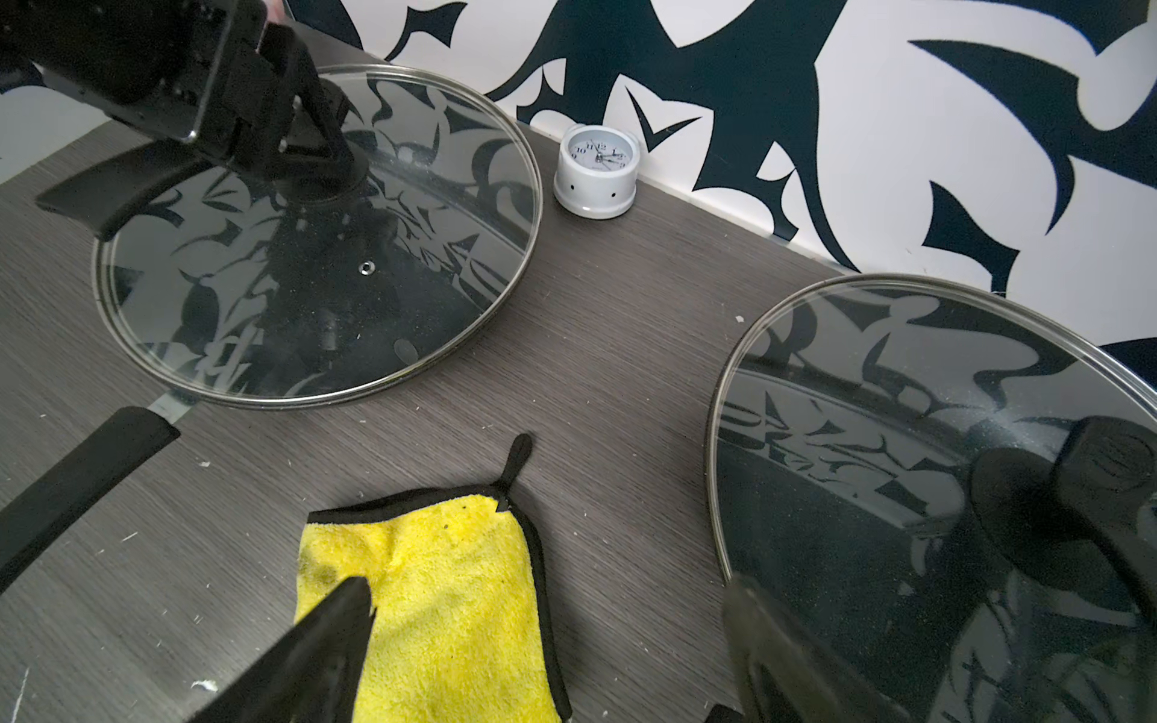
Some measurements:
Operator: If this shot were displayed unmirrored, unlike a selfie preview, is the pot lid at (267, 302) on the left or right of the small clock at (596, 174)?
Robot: Left.
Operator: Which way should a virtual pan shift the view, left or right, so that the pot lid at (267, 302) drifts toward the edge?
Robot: Right.
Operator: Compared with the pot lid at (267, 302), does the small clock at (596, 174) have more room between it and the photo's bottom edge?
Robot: Yes.
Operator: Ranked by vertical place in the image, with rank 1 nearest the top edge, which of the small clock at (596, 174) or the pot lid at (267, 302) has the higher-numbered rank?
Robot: The pot lid.
